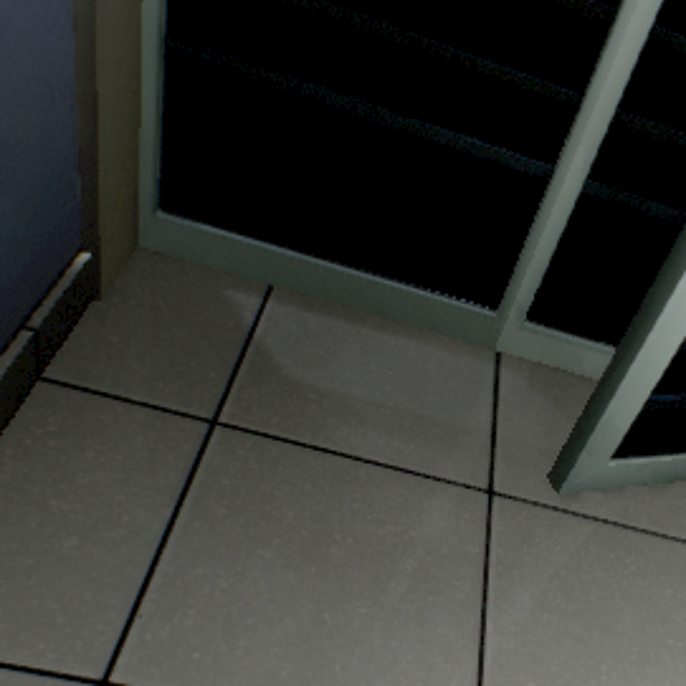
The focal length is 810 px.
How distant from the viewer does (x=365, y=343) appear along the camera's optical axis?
1709 mm

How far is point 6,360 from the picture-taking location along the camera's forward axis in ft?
4.40

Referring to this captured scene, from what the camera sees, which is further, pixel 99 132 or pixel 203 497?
pixel 99 132

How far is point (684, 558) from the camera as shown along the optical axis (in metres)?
1.40

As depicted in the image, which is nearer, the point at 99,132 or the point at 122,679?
the point at 122,679

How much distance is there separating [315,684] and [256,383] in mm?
610

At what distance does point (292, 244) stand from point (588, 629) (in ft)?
3.20

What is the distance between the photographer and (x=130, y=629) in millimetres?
1129

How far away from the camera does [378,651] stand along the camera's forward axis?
1.15 meters

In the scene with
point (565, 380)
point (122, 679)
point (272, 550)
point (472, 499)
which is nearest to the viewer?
point (122, 679)

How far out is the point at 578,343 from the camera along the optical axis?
173 cm

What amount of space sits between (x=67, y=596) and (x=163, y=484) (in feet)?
0.77

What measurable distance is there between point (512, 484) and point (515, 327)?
40cm

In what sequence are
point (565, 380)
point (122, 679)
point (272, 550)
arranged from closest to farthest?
point (122, 679) → point (272, 550) → point (565, 380)

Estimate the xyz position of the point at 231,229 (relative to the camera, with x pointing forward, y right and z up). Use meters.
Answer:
(1.77, -0.21, 0.21)

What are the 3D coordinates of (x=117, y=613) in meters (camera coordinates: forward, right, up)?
(1.14, -0.30, -0.38)

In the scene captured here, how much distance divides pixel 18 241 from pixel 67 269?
0.21 meters

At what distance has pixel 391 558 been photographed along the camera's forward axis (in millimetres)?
1292

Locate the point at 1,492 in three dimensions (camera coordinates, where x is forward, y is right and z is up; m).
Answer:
(1.27, -0.48, -0.23)

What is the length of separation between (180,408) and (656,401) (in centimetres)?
82

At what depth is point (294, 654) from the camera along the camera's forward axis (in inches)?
44.6

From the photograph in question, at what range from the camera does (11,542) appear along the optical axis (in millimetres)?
1208
